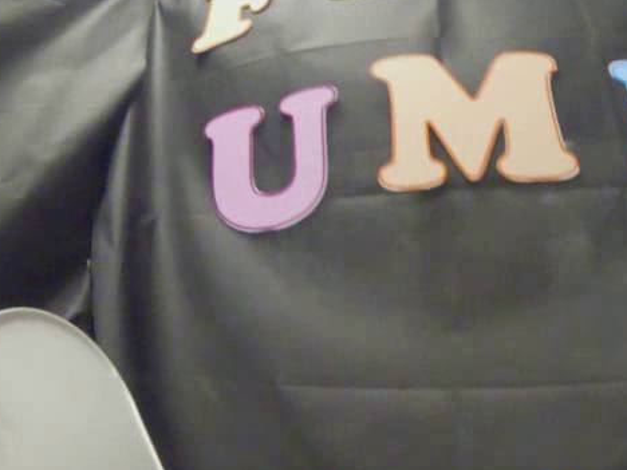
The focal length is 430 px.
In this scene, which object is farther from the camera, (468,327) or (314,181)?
(314,181)

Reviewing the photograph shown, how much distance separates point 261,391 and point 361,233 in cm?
32.4

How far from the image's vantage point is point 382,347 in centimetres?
59.8

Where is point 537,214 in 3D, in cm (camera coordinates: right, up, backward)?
(32.9, 4.2, -58.2)

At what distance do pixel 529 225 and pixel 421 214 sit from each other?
0.542 feet

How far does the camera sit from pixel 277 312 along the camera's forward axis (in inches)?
26.31

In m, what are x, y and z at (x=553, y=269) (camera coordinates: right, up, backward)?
(0.342, -0.052, -0.550)

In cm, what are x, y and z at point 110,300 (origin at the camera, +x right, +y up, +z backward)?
(-41.5, -12.6, -78.4)

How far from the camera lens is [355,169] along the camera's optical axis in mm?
700

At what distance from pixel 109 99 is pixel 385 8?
69.4 cm

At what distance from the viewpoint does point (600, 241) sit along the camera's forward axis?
0.54 metres

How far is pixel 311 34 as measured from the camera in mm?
846

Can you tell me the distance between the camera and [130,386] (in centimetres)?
72.0

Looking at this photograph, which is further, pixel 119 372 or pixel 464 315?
pixel 119 372

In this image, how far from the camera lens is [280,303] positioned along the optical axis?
0.67 m

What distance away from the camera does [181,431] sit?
2.202 ft

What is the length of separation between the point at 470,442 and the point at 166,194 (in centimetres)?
74.3

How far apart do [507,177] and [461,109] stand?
163 mm

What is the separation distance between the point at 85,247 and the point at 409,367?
2.386ft

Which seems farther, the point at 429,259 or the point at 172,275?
the point at 172,275

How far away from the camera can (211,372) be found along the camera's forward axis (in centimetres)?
68.1
